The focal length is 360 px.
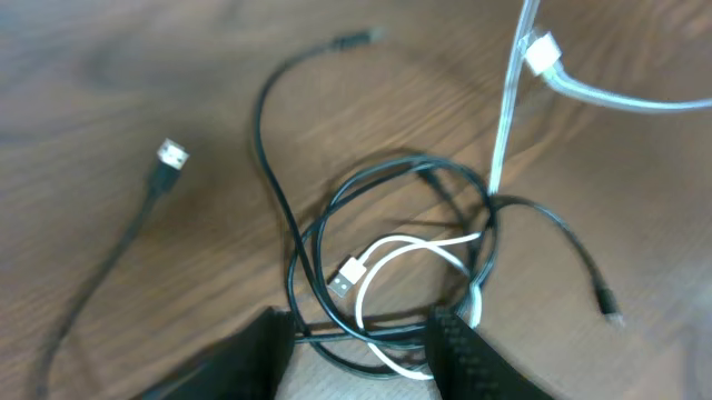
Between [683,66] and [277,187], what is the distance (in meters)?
0.443

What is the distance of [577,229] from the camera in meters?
0.297

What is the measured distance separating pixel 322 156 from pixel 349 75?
0.258ft

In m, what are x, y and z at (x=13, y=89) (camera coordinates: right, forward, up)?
(-0.240, 0.249, 0.077)

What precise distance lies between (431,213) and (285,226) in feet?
0.360

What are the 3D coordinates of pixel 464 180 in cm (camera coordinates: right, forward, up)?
(8.5, 29.2, 1.6)

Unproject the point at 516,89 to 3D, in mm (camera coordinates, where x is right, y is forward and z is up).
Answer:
(145, 330, 102)

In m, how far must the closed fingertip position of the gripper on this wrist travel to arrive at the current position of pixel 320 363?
0.156

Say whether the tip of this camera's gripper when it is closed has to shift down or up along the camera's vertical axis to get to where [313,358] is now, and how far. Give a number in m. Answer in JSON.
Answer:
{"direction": "down", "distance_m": 0.068}

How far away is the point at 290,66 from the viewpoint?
295 mm

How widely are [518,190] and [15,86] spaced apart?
38.2 cm

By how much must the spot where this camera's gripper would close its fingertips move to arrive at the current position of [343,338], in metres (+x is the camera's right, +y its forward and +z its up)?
(-0.009, 0.142, -0.057)

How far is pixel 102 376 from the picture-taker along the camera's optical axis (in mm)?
209

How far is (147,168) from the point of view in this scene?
0.249m

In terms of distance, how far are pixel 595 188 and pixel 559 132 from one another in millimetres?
58

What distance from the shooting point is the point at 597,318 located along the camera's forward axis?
0.276 metres

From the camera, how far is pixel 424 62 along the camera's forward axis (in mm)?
320

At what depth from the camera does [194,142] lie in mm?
261

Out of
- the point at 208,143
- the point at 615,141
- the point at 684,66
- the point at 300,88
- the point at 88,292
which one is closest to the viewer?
the point at 88,292

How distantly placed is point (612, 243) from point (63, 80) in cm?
44.3

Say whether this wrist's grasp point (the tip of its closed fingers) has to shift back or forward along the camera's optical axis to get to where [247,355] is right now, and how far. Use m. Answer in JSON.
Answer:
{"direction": "back", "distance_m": 0.027}

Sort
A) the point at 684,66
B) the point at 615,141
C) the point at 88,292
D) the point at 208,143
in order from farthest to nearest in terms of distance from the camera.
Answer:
1. the point at 684,66
2. the point at 615,141
3. the point at 208,143
4. the point at 88,292

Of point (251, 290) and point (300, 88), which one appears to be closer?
point (251, 290)

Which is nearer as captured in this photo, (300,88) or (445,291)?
(445,291)

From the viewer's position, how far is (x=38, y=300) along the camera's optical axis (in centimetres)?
21.4

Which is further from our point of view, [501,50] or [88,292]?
[501,50]

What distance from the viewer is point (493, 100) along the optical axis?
32.1 centimetres
